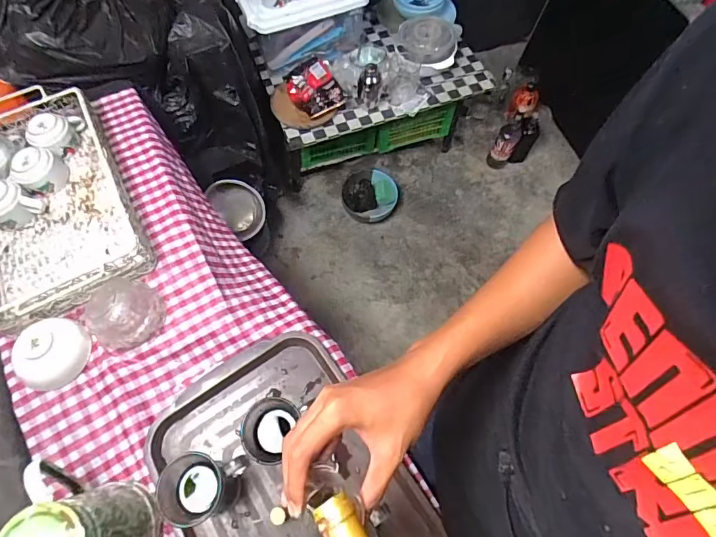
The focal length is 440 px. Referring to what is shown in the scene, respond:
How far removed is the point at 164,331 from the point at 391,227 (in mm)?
1113

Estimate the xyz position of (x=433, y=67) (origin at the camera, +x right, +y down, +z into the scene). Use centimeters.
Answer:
(23.9, -65.4, 140.2)

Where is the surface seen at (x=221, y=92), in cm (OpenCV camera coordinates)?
(-35.0, -45.3, 106.6)

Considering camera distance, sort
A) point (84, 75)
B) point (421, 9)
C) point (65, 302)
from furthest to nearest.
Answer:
point (421, 9) → point (84, 75) → point (65, 302)

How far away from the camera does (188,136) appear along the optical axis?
3.756 feet

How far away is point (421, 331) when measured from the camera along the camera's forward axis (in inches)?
61.24

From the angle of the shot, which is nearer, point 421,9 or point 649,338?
point 649,338

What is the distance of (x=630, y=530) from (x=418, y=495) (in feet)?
1.35

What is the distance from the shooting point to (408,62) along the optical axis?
1362mm

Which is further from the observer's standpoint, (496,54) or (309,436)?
(496,54)

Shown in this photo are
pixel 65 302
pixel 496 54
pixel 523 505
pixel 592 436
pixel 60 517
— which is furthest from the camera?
pixel 496 54

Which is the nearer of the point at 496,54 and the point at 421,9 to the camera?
the point at 421,9

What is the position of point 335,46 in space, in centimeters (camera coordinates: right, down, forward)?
(-8.0, -76.1, 144.4)

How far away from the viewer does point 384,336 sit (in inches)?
60.43

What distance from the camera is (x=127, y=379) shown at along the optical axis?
0.68 meters

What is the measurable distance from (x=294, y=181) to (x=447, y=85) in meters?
0.66

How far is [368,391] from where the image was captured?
364 mm

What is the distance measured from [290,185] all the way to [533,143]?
0.99 m

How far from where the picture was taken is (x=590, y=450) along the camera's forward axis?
12.52 inches

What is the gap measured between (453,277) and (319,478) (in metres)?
1.33

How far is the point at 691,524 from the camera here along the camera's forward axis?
262 mm

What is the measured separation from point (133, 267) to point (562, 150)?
5.754 feet

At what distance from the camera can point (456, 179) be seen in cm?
182.2
